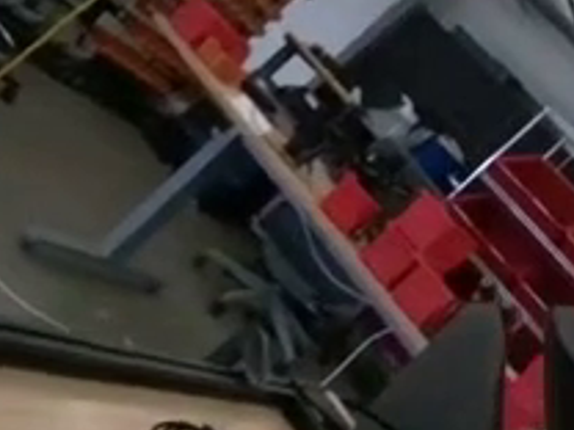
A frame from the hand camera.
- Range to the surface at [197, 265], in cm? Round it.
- ~437 cm
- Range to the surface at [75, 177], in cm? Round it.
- ~393 cm
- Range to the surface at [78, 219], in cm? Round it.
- ~361 cm
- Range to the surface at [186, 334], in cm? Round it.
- ~359 cm
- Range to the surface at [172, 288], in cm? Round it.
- ~388 cm
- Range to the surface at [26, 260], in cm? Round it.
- ~299 cm
